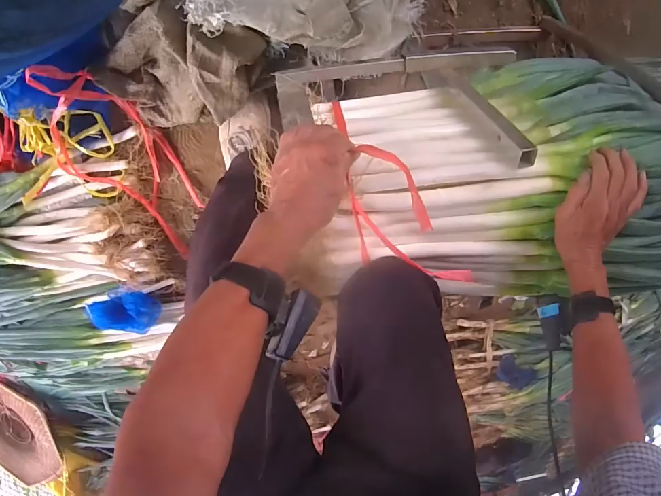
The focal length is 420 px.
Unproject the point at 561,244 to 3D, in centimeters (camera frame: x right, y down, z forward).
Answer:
(28.7, 0.2, 46.5)

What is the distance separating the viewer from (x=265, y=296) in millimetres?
350

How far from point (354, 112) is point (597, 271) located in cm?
39.2

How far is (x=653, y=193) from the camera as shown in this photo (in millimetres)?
436

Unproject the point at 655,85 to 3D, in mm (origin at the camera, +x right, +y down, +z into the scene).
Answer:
(584, -267, 535)

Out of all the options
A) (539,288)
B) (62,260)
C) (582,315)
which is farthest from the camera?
(62,260)

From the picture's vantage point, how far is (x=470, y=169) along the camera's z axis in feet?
1.531

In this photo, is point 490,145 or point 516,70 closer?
point 490,145

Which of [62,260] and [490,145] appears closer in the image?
[490,145]

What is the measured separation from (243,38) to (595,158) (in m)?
0.541

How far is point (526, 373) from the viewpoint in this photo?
1.496 metres

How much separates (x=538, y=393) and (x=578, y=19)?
1.426 meters

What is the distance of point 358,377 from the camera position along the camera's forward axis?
48.0 cm

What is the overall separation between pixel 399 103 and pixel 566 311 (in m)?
0.371

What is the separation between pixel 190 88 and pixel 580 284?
0.660 metres

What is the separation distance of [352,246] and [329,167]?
0.486 ft

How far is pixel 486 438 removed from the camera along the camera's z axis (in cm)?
220.4

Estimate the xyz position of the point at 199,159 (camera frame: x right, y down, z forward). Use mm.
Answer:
(-280, -186, 851)

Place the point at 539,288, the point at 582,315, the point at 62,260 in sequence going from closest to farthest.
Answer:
the point at 582,315
the point at 539,288
the point at 62,260

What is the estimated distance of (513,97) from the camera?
1.805 feet

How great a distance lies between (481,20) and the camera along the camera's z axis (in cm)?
74.5

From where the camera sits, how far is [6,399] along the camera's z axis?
4.219ft
